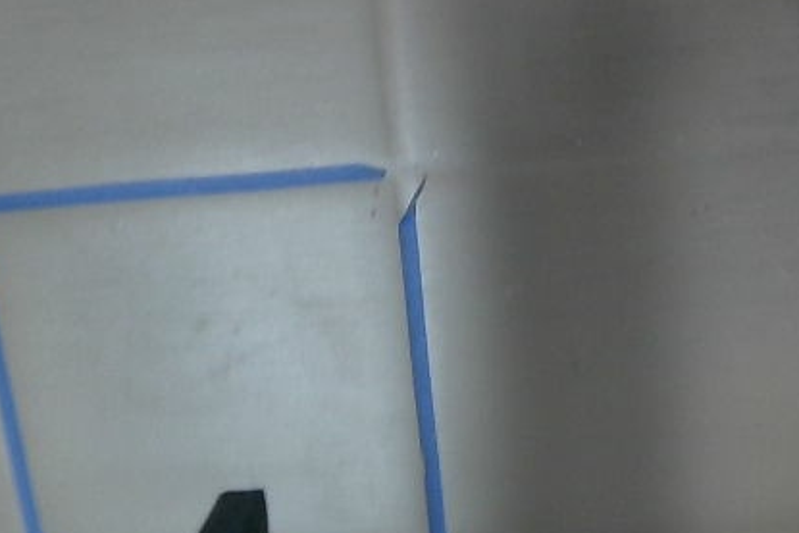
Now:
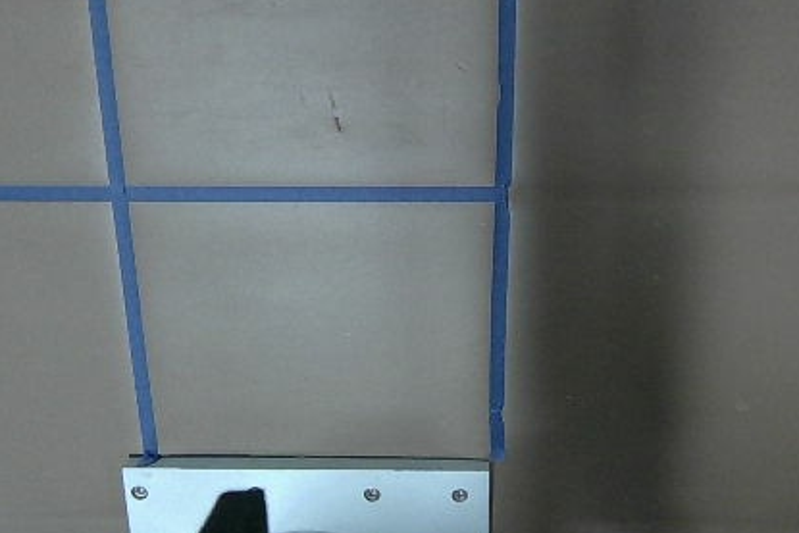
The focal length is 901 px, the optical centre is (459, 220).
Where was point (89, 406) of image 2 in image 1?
out of view
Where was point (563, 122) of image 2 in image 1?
[493, 488]
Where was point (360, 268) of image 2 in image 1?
out of view
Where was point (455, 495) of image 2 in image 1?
out of view
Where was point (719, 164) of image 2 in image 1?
[661, 517]
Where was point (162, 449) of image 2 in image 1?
out of view
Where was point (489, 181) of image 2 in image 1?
out of view
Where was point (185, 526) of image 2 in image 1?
out of view
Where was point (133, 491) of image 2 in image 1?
out of view
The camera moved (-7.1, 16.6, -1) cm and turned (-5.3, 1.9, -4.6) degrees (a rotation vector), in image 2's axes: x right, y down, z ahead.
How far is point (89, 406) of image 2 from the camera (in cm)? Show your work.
Match in image 1: out of view, so can't triangulate
Depth ≈ 61.3 cm
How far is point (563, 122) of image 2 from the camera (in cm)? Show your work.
Match in image 1: (493, 488)
Lens distortion: small
Corrected for the turn = (493, 488) rotated by (5.3, -1.9, 4.6) degrees = (445, 400)
Shift in y = 400 − 122 = 278 px
Pixels from centre = 400 − 220 = 180 px
Depth = (focal length × move down − pixels from centre × move ahead) / shift = (901 × 16.6 − 180 × (-1)) / 278 = (14956.6 − (-180)) / 278 = 15136.6 / 278 = 54.4 cm
